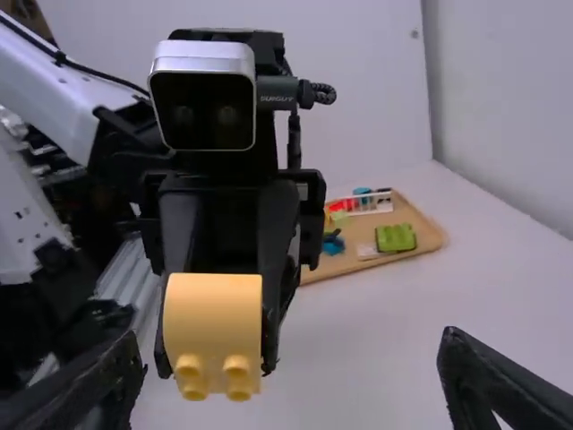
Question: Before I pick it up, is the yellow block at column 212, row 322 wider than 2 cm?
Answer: Yes.

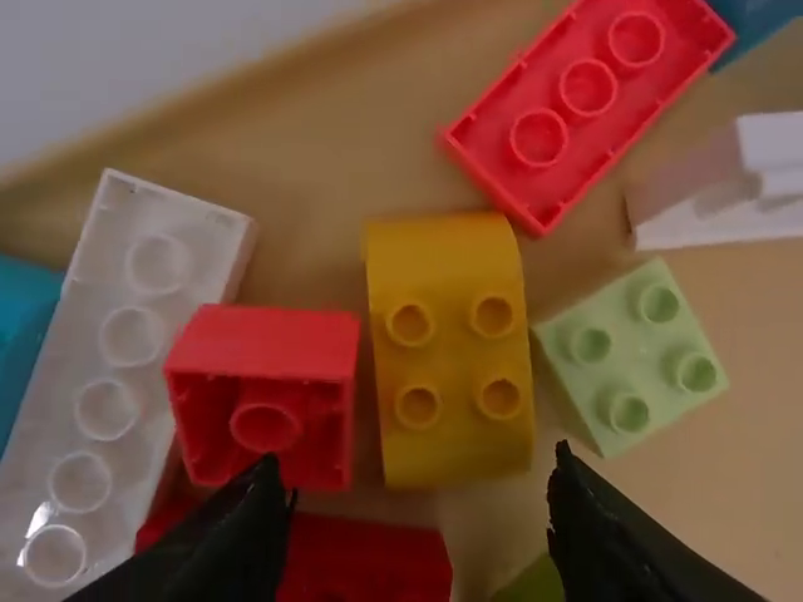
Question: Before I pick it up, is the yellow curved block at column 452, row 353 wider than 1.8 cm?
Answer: Yes.

